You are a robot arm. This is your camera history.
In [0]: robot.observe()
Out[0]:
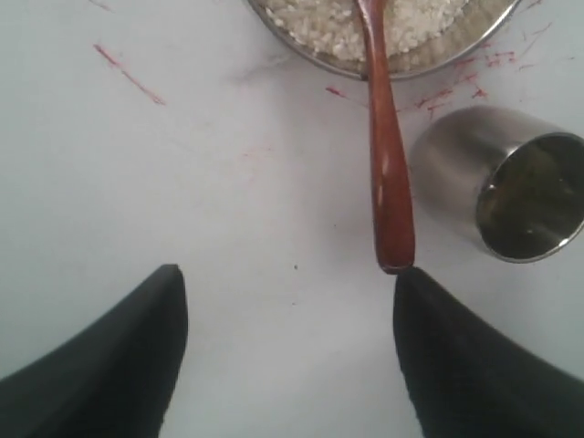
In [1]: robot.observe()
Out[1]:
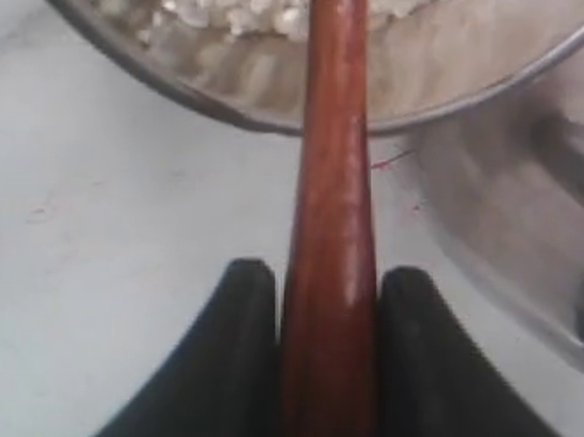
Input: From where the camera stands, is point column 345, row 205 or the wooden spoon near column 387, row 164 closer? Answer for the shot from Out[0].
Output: wooden spoon near column 387, row 164
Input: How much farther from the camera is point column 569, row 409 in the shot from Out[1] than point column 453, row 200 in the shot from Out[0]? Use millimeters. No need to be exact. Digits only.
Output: 156
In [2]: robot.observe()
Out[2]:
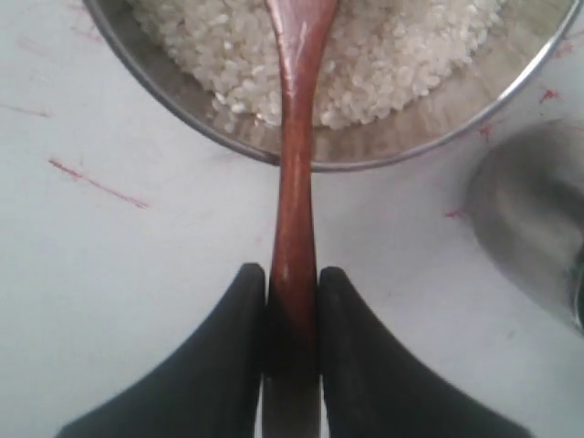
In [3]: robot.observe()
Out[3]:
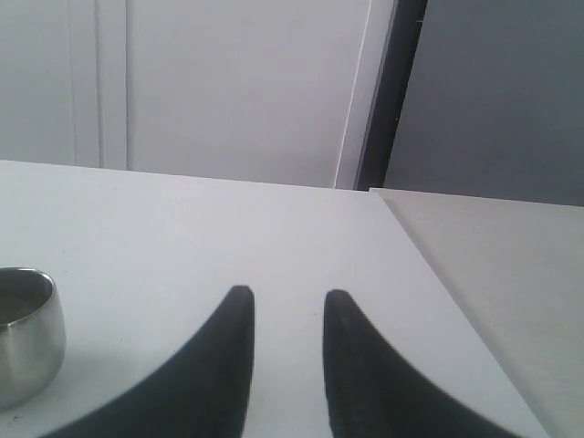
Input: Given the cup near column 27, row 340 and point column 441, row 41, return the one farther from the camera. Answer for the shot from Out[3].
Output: point column 441, row 41
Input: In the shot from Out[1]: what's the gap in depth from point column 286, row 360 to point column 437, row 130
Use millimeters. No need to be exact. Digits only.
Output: 124
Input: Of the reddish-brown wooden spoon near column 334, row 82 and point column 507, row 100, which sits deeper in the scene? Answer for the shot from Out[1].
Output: point column 507, row 100
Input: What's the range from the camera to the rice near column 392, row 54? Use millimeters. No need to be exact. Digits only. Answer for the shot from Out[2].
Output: 146
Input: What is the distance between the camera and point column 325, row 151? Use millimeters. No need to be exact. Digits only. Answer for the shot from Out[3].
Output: 952
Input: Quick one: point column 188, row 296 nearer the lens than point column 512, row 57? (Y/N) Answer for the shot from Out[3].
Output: Y
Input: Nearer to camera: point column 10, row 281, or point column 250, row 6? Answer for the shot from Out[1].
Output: point column 250, row 6
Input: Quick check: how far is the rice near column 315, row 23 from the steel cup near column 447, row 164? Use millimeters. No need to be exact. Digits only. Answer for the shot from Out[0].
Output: 104
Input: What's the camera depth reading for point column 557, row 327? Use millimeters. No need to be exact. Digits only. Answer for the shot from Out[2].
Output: 260
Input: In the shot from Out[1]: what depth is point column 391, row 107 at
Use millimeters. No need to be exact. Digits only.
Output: 140
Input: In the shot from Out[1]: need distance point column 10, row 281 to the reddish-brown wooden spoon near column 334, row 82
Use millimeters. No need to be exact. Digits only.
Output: 121
